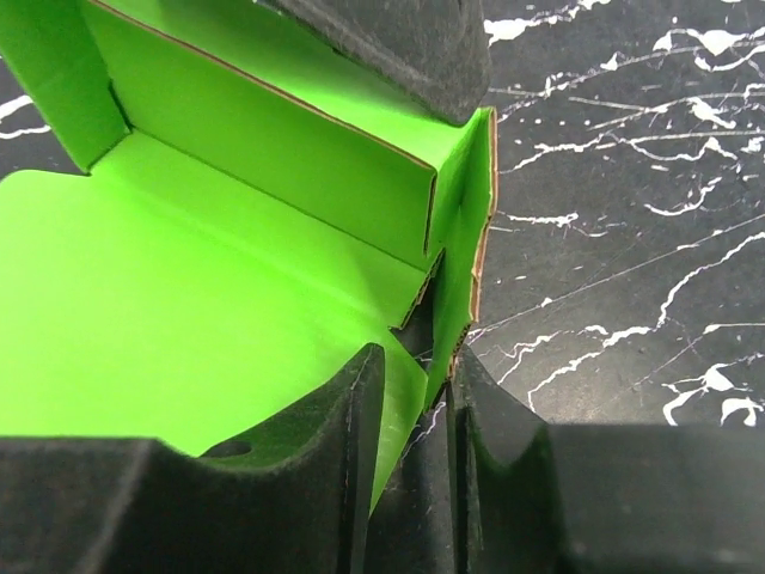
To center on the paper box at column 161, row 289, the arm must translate left.
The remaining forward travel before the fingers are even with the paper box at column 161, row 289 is 2.6 cm.
